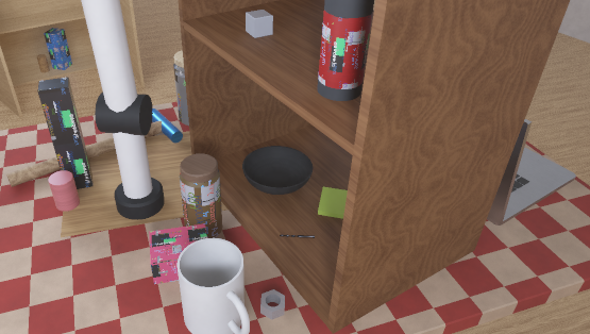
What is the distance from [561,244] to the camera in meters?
0.812

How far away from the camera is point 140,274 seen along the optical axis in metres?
0.704

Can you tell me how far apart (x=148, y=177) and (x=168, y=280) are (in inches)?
6.93

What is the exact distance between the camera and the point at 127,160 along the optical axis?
73.3 cm

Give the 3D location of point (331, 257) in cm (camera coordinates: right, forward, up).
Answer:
(5.2, 73.9, -13.4)

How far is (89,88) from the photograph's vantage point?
7.788 ft

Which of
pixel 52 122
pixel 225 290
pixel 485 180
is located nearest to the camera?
pixel 225 290

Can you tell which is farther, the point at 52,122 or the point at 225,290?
the point at 52,122

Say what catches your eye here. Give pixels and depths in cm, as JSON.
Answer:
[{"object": "mug", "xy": [217, 302], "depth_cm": 58.6}, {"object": "nut", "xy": [272, 310], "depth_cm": 65.4}, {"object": "jar", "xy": [201, 193], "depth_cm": 69.9}]

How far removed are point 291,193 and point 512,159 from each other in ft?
1.118

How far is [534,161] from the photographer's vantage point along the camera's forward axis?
965mm

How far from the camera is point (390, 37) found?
41.2 cm

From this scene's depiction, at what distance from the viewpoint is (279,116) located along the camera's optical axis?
0.956m

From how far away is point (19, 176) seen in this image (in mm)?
830

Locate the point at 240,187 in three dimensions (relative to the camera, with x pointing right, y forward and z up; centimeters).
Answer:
(-9.6, 85.4, -3.6)

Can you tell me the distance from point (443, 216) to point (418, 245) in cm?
4.9

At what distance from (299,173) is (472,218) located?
295mm
